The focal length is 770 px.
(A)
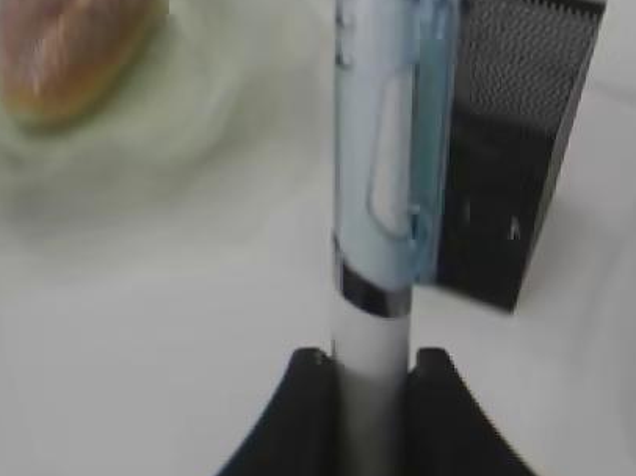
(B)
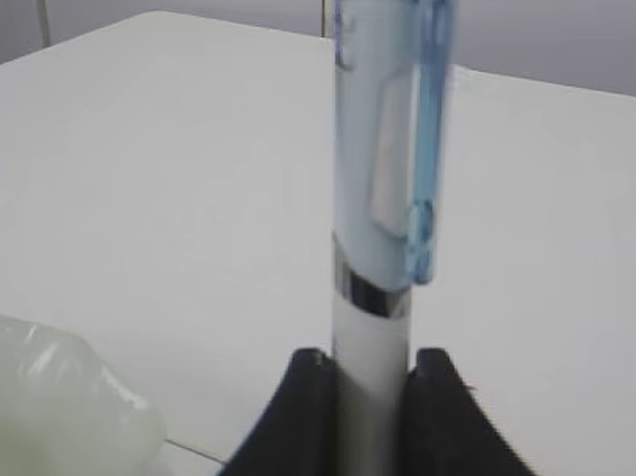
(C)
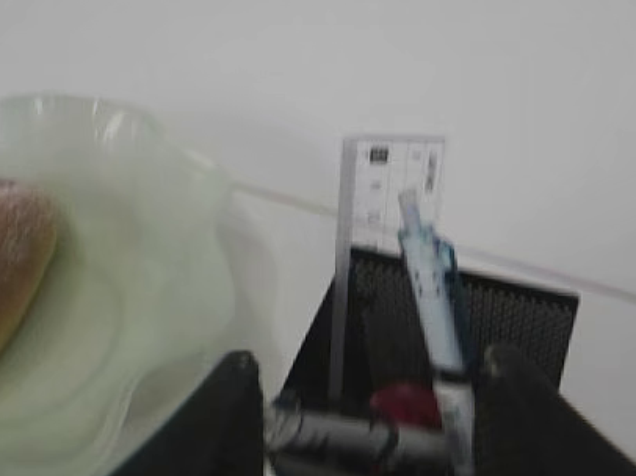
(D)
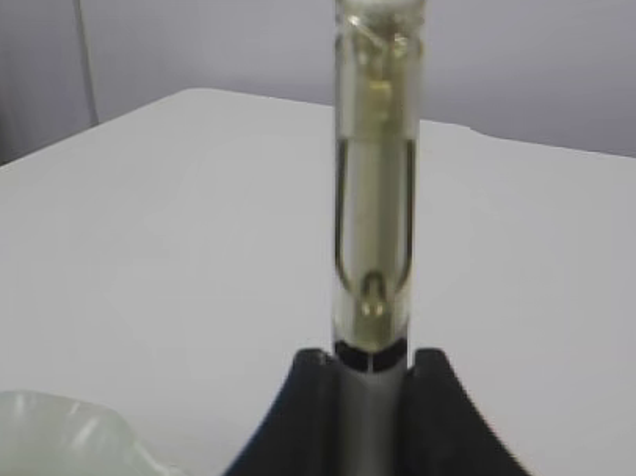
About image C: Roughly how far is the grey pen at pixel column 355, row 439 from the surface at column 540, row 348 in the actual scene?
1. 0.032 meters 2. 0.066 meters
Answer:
2
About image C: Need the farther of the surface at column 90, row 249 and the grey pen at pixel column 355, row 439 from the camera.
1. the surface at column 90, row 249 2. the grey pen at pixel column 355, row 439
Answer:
1
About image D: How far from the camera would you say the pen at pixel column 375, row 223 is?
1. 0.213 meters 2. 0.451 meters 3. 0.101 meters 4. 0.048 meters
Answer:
3
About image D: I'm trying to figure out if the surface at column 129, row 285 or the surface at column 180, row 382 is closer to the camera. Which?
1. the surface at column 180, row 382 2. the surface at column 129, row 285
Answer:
1
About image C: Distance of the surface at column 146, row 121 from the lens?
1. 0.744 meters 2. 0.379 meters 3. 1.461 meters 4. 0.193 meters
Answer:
2
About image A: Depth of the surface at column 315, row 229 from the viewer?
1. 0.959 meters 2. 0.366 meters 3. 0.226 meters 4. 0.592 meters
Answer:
2
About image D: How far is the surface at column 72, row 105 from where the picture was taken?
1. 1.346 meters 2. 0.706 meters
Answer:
1
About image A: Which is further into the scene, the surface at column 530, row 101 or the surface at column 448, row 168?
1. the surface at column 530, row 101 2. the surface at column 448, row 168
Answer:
1
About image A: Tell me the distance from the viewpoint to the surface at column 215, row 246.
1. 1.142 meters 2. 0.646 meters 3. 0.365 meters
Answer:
3
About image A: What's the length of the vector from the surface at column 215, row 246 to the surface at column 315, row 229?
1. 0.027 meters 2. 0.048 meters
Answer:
2
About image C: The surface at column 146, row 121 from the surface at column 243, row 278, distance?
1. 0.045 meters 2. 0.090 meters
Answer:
2
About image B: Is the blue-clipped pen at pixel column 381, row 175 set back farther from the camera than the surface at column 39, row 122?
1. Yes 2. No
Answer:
2
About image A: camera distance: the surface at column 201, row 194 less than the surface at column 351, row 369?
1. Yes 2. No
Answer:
2
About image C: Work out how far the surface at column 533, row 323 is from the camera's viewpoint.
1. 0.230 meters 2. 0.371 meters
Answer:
1
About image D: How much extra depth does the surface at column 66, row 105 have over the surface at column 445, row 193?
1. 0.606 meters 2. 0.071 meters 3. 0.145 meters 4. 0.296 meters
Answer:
1
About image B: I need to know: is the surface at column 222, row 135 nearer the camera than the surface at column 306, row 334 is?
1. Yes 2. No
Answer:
2
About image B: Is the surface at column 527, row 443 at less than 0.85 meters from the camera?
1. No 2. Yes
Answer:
2
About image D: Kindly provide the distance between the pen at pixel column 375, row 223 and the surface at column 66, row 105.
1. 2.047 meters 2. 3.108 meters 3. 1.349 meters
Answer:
3
